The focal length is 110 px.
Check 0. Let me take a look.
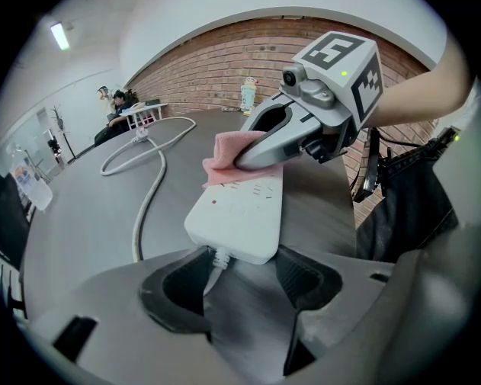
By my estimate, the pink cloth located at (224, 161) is 12.6 centimetres from the camera.
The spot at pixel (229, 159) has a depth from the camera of 12.7 centimetres.
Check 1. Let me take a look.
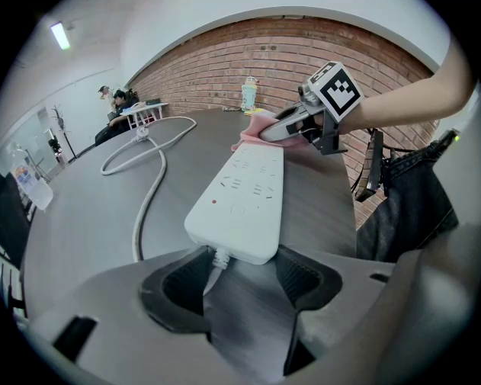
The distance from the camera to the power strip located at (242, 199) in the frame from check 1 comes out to 11.7 centimetres.
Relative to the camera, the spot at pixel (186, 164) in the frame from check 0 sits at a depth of 20.5 centimetres.
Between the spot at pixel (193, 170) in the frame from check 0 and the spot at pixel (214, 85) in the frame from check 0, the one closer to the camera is the spot at pixel (193, 170) in the frame from check 0.
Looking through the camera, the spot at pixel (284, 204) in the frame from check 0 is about 15.5 centimetres away.
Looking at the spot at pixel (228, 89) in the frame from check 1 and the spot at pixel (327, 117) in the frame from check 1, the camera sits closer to the spot at pixel (327, 117) in the frame from check 1.
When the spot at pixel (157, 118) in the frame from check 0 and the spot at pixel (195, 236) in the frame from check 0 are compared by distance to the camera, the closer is the spot at pixel (195, 236) in the frame from check 0.
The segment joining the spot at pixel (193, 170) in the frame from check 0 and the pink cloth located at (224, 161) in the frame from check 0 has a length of 9.3 centimetres.
